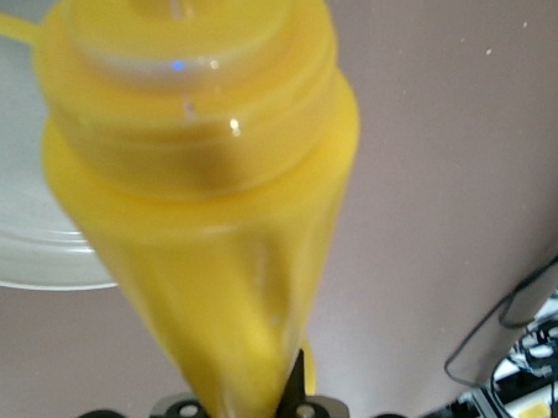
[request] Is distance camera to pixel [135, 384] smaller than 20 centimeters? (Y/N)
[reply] N
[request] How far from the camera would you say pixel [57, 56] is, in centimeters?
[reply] 8.5 centimeters.
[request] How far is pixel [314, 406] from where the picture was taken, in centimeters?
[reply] 11.9 centimeters, roughly.
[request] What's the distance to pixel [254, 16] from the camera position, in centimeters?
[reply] Maybe 9.5 centimeters.
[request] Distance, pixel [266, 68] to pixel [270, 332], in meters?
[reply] Approximately 0.059 meters.
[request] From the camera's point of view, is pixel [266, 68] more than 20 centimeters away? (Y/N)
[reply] N
